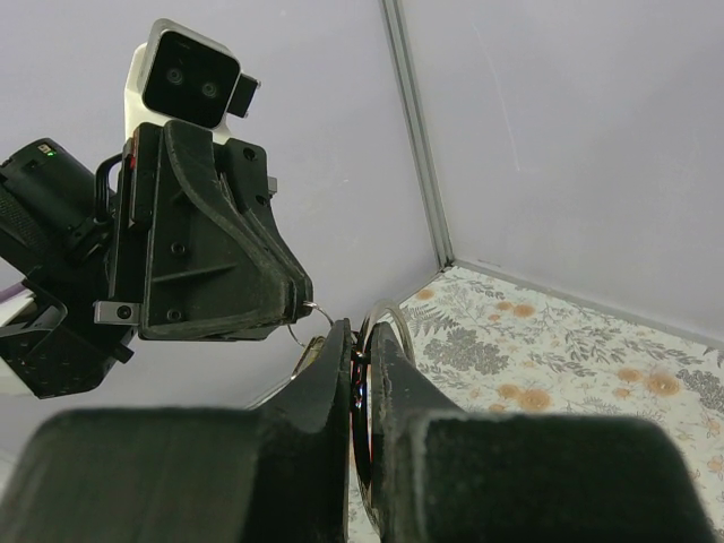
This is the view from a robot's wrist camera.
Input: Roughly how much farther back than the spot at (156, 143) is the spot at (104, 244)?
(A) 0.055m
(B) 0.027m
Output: (A) 0.055m
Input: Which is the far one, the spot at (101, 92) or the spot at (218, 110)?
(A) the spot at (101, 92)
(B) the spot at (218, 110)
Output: (A) the spot at (101, 92)
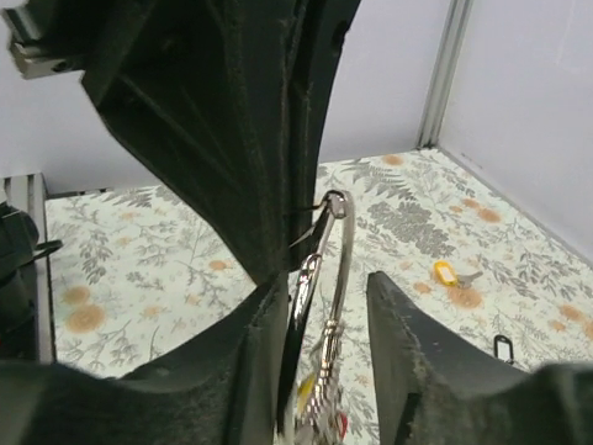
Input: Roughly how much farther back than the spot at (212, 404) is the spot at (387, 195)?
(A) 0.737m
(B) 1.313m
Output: (A) 0.737m
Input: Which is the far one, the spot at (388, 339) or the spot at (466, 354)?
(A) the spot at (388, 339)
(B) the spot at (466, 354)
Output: (A) the spot at (388, 339)
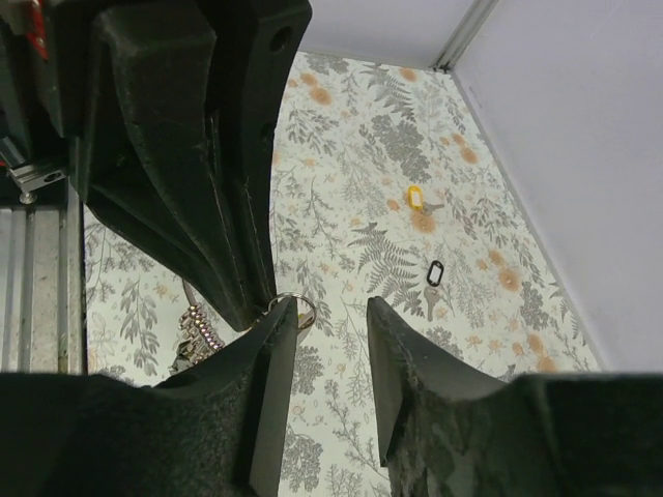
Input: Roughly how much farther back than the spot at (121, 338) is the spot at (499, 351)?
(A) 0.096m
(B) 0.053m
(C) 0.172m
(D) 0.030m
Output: (C) 0.172m
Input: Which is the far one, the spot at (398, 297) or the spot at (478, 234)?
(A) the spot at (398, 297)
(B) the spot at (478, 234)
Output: (B) the spot at (478, 234)
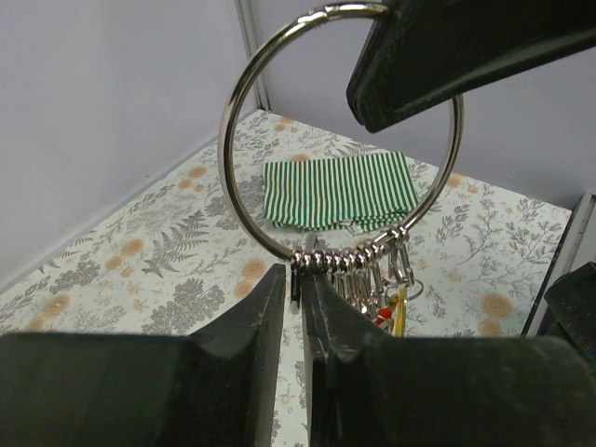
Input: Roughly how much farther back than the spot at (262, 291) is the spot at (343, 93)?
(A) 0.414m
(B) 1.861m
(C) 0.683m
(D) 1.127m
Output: (C) 0.683m
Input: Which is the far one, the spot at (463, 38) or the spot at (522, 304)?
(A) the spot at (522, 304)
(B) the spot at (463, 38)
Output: (A) the spot at (522, 304)
